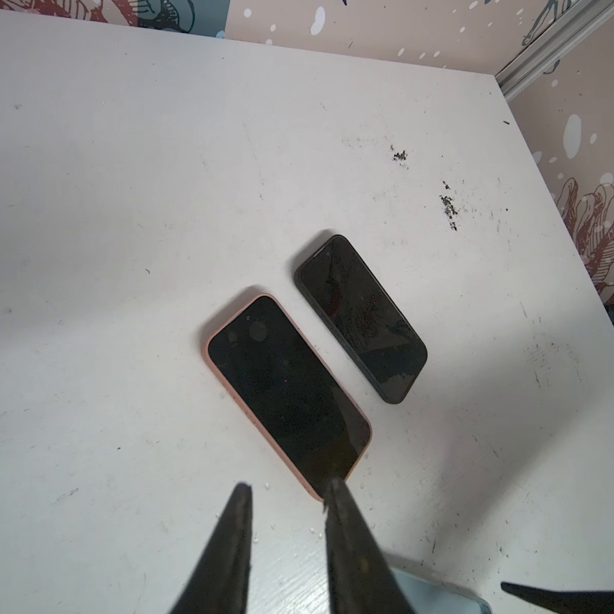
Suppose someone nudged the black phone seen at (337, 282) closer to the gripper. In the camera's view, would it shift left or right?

Left.

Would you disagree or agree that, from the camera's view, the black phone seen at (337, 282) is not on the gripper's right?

Disagree.

